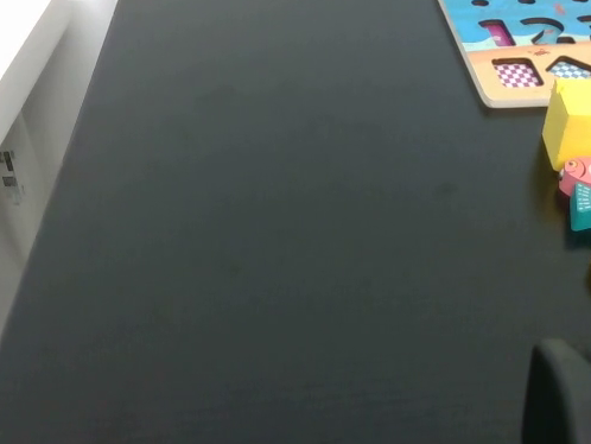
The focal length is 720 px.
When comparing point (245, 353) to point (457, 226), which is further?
point (457, 226)

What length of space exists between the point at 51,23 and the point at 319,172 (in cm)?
32.1

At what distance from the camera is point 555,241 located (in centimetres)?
34.4

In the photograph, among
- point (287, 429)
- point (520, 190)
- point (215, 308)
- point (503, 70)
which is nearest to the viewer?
point (287, 429)

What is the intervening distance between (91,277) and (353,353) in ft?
0.40

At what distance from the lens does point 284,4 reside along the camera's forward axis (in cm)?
54.7

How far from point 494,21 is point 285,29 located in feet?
0.49

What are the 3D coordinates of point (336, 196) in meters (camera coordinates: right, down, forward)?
(0.021, -0.013, 0.368)

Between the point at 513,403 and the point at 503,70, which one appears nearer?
the point at 513,403

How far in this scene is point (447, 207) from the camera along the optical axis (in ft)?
1.19

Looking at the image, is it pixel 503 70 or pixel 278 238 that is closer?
pixel 278 238

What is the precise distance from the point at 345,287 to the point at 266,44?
0.24 m

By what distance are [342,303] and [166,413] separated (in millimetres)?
87

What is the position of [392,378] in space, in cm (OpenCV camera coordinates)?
(3.7, 6.1, 28.1)

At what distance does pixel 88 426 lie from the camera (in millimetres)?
264

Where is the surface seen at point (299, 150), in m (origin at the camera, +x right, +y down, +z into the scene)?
(0.002, -0.040, 0.399)

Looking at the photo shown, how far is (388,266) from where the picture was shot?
329 mm

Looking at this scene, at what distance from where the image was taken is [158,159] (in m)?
0.39

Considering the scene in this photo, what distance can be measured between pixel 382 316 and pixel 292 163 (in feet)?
0.39

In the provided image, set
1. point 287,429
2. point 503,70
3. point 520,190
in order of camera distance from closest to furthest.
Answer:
1. point 287,429
2. point 520,190
3. point 503,70

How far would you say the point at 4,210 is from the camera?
0.74 m

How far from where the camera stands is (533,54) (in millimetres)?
475

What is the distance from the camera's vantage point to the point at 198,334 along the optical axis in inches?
11.71
